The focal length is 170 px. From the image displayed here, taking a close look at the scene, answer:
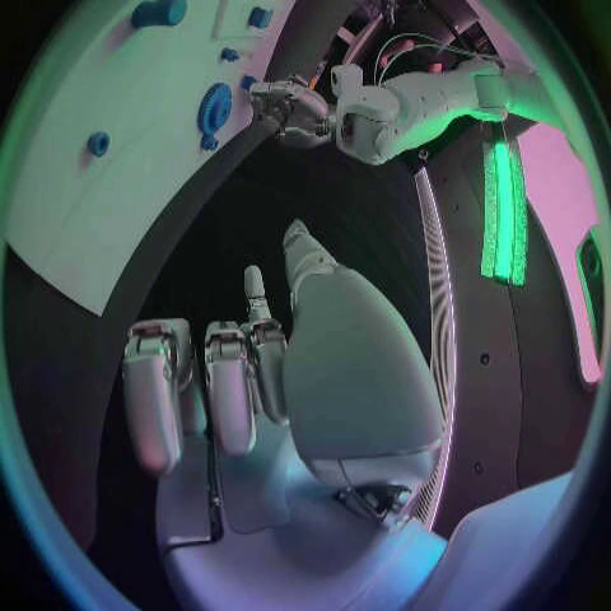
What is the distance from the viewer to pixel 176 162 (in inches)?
6.33

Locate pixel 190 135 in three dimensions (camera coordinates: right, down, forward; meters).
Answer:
(-0.143, -0.178, 0.155)

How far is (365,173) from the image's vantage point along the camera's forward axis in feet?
4.085

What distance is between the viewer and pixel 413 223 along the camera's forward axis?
146.3cm

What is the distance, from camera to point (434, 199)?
5.288 feet

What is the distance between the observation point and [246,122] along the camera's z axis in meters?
0.270

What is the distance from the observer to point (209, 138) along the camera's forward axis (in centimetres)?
18.3

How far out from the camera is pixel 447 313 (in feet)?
3.769

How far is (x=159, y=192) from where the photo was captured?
16.2 cm

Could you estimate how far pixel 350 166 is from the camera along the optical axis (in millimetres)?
1158
